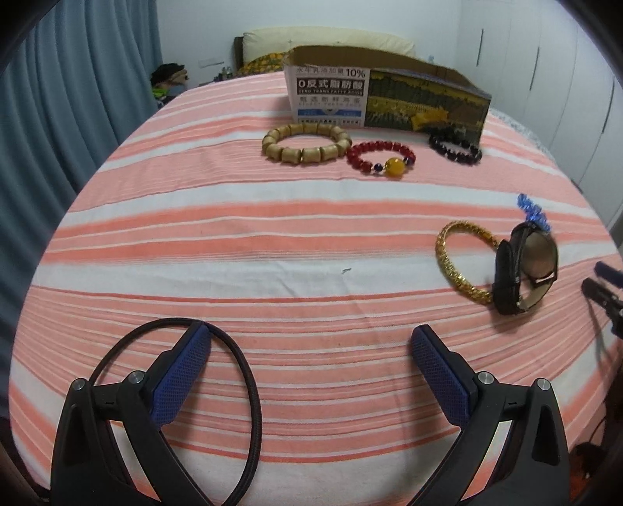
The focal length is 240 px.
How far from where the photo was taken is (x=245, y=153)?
223 millimetres

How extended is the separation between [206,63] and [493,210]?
105.82 inches

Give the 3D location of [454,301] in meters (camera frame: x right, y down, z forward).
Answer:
(0.086, 0.026, 0.122)

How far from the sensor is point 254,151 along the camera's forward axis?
0.737 ft

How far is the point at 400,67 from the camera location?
324 millimetres

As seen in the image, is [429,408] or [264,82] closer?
[429,408]

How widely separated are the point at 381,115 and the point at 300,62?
0.708ft

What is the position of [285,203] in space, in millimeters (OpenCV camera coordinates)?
(-18, -40, 172)

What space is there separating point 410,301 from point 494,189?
0.19 meters

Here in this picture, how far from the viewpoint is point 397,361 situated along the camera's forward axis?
0.10 meters

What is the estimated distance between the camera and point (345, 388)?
0.10 metres

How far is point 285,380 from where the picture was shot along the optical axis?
0.10 m

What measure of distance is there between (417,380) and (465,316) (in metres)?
0.05

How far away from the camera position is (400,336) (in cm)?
11.1

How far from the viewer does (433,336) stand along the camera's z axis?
0.304 feet

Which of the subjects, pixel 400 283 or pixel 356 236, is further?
pixel 356 236

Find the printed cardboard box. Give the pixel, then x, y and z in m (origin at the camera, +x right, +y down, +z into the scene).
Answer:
(385, 95), at (0.089, -0.190, 0.225)

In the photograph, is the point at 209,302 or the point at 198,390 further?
the point at 209,302
